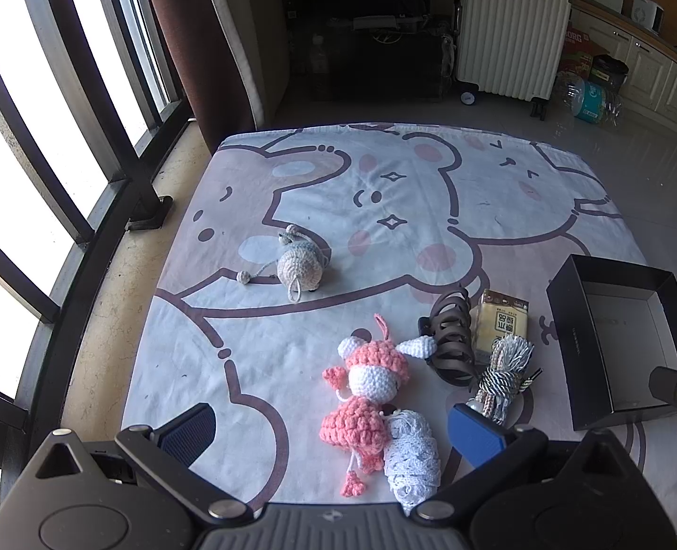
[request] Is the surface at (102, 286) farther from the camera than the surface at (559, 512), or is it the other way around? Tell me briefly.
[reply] The surface at (102, 286) lies farther out.
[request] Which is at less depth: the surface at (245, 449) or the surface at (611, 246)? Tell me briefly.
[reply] The surface at (245, 449).
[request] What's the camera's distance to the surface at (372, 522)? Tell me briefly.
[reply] Somewhere near 2.2 inches.
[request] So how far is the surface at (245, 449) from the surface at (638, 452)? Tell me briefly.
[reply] Around 16.8 inches.
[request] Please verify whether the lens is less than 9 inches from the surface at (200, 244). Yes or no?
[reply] no
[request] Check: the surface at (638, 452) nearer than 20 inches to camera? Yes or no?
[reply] yes
